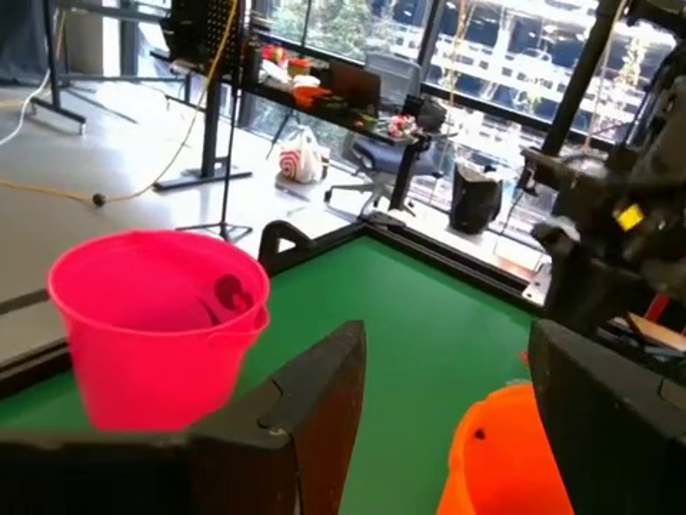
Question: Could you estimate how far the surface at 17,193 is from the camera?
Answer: In camera coordinates, the surface at 17,193 has a depth of 241.0 cm.

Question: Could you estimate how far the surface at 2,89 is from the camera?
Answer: In camera coordinates, the surface at 2,89 has a depth of 368.8 cm.

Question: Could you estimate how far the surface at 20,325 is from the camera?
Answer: In camera coordinates, the surface at 20,325 has a depth of 163.5 cm.

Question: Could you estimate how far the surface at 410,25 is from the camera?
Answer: In camera coordinates, the surface at 410,25 has a depth of 317.9 cm.

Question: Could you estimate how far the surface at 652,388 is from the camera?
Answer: In camera coordinates, the surface at 652,388 has a depth of 6.4 cm.

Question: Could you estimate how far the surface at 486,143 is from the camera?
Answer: In camera coordinates, the surface at 486,143 has a depth of 324.7 cm.

